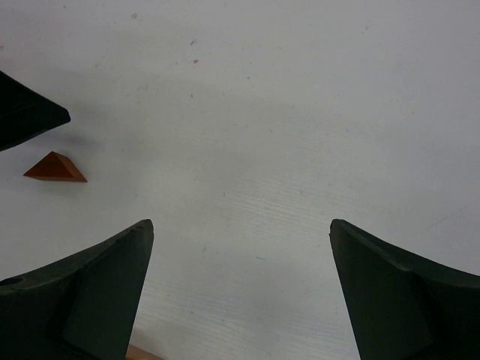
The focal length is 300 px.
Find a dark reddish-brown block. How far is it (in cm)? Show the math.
Pixel: (55, 166)
Opposite edges: (55, 180), (56, 153)
Size in the image = sqrt((56 - 55)^2 + (180 - 153)^2) = 27 px
Physical size: about 3.0 cm
Depth = focal length * physical size / size in the image = 300 * 3.0 / 27 = 33.3 cm
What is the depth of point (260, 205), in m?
0.332
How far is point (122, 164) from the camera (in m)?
0.349
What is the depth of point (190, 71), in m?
0.367
